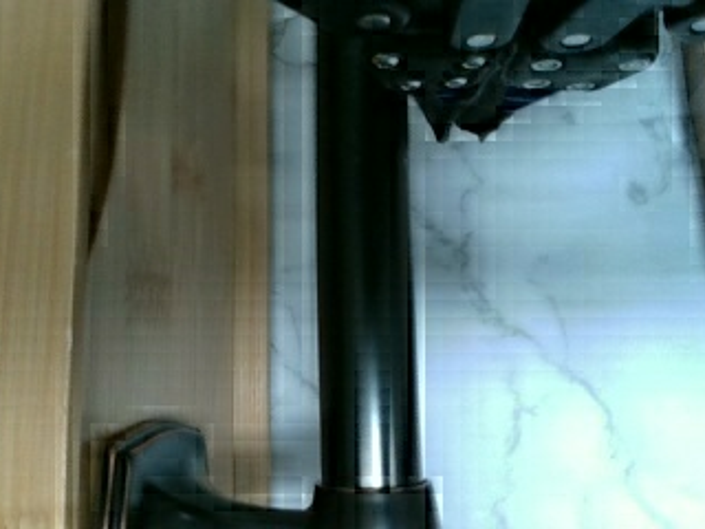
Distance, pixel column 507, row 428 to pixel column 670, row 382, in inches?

It comes to 1.9 in.

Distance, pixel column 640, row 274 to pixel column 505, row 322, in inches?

It comes to 1.6 in.

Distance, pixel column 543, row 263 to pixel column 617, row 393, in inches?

It comes to 1.7 in.

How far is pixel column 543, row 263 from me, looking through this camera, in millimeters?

210 mm from the camera.

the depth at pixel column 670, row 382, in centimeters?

The depth is 20.0 cm.

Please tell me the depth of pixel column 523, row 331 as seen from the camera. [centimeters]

Looks like 20.7 cm.

